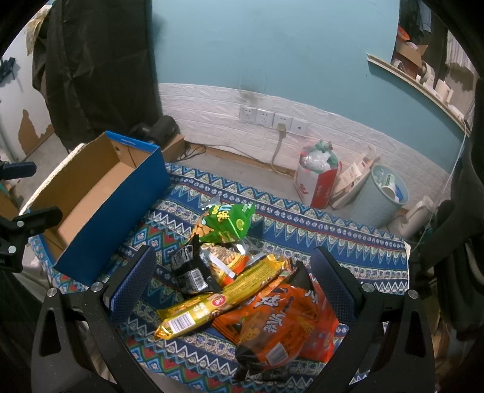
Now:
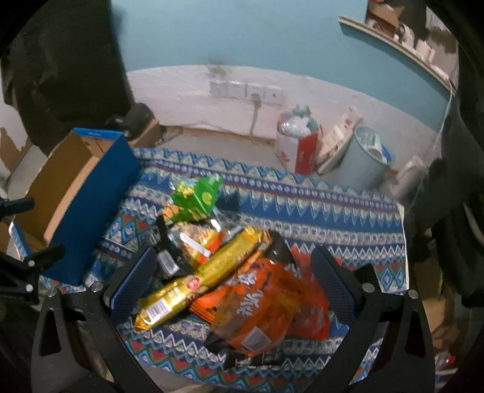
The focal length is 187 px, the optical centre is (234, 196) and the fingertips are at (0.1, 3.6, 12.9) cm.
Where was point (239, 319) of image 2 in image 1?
[265, 335]
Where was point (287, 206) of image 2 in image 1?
[307, 238]
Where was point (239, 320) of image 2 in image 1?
[265, 336]
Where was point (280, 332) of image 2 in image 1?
[296, 350]
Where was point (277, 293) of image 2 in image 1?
[297, 316]
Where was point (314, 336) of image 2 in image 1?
[319, 358]
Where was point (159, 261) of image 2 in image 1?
[189, 277]
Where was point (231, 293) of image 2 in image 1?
[256, 313]
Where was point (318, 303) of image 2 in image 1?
[327, 328]
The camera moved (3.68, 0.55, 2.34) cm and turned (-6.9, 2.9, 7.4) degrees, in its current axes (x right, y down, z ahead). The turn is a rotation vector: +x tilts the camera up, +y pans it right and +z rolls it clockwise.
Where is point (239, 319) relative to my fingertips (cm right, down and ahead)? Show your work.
Match in image 1: (265, 335)
Lens distortion: too large to triangulate
Estimated depth ≈ 14.6 cm
Right of the camera ≈ 0.4 cm
Down from the camera ≈ 11.5 cm
From the fingertips = (right, down, depth) − fingertips = (0.4, 11.5, 14.6) − (0.1, 3.6, 12.9) = (0.3, 7.9, 1.7) cm
Between the fingers? no
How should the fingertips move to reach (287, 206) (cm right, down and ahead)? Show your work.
Match in image 1: (307, 238)
Lens distortion: too large to triangulate
Estimated depth ≈ 35.4 cm
Right of the camera ≈ 10.3 cm
Down from the camera ≈ 1.9 cm
From the fingertips = (right, down, depth) − fingertips = (10.3, 1.9, 35.4) − (0.1, 3.6, 12.9) = (10.2, -1.7, 22.5) cm
Between the fingers? no
